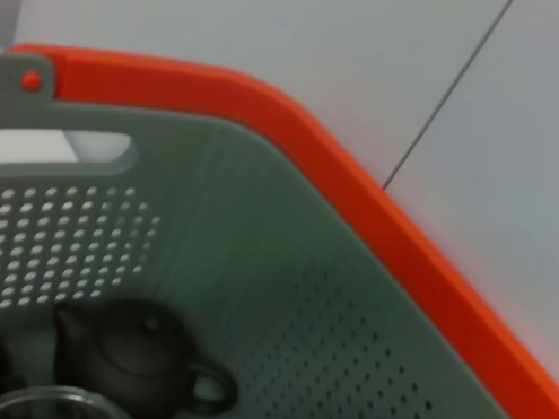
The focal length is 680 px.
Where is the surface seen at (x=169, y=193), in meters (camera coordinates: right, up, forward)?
(-0.059, 0.009, 0.374)

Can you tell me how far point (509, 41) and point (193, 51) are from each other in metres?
0.221

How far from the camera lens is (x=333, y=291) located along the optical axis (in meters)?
0.341

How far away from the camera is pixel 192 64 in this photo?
333 millimetres

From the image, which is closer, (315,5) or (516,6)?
(516,6)

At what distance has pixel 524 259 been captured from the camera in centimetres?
28.0

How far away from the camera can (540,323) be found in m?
0.277

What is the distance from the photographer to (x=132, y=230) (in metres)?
0.383

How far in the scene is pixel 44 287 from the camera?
1.268ft

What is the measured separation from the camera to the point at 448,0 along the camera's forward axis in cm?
29.5

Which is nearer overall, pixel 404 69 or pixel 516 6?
pixel 516 6

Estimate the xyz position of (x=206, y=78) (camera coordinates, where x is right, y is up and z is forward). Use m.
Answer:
(-0.035, 0.063, 0.333)

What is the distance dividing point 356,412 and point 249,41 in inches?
8.40

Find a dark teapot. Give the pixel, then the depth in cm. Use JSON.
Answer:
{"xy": [138, 357], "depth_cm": 36.7}

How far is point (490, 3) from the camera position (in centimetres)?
28.1

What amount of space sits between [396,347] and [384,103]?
4.53 inches

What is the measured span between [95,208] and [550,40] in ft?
0.749

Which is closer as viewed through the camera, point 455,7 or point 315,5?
point 455,7
